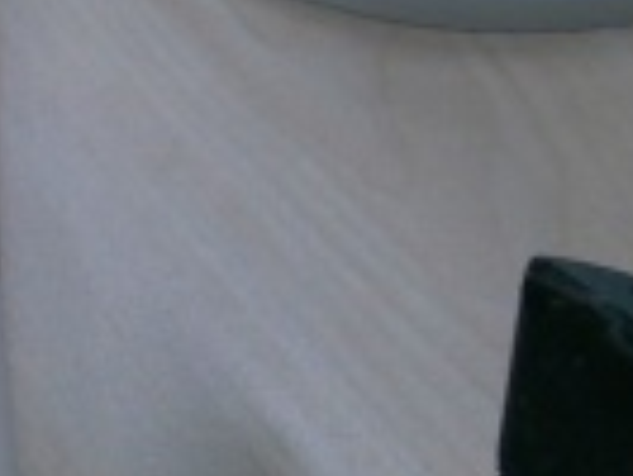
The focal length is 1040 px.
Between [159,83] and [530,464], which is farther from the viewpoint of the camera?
[159,83]

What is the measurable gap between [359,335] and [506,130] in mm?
44

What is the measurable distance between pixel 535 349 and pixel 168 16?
0.10 metres

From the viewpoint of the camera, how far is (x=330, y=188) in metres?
0.17

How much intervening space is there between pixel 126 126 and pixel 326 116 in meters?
0.03

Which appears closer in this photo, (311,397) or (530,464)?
(530,464)

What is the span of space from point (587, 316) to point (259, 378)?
0.08 m

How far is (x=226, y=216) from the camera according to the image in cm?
16.8

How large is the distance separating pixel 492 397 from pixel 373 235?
0.03m

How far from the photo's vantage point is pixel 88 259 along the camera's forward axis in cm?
16.0

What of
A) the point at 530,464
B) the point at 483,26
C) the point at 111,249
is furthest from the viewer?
the point at 483,26

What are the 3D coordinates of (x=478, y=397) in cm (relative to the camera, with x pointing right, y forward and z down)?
(2.3, 16.9, 2.4)

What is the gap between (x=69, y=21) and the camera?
17.1 centimetres

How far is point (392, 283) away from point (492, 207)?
2.1 cm

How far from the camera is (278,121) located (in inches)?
6.88

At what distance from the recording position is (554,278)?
9.9cm

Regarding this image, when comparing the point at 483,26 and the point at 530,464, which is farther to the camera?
the point at 483,26

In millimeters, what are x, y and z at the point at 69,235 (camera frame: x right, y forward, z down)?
(-39, 161, 0)

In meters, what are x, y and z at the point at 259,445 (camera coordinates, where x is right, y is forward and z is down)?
(-0.009, 0.158, 0.031)

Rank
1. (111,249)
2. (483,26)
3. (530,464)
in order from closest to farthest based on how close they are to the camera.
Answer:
1. (530,464)
2. (111,249)
3. (483,26)

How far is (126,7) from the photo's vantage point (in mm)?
175

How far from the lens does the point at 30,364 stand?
0.503 feet

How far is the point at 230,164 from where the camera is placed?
171 millimetres
